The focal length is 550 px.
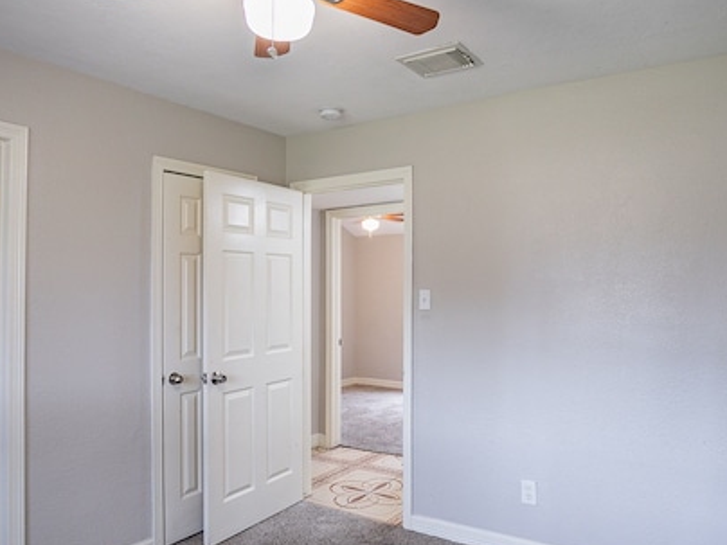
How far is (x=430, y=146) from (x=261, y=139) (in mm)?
1173

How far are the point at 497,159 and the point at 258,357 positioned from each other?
1.80 meters

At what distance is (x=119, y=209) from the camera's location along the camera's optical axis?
9.33 ft

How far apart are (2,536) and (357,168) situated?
2.59 m

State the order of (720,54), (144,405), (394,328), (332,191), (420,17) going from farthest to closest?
(394,328) → (332,191) → (144,405) → (720,54) → (420,17)

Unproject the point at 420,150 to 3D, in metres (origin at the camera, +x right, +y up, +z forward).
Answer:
(0.34, 0.72, 3.23)

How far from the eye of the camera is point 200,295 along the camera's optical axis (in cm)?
320

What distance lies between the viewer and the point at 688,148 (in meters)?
2.45

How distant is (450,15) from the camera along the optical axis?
6.95ft

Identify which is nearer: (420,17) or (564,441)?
(420,17)

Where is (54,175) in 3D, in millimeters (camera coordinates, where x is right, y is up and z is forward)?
(-1415, 445, 2605)

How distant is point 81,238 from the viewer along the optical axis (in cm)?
269

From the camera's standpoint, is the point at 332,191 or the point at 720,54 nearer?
the point at 720,54

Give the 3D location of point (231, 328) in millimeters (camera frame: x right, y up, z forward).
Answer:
(-748, -321, 3152)

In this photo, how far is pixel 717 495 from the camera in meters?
2.33

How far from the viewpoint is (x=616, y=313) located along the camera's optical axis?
2.59 metres

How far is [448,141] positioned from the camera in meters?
3.13

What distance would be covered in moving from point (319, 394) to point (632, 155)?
331 cm

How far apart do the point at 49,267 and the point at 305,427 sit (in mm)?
1849

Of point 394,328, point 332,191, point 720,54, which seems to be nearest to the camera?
point 720,54

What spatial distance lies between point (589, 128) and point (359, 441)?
353cm

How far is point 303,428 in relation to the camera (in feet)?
12.0

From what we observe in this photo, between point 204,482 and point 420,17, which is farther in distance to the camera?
point 204,482
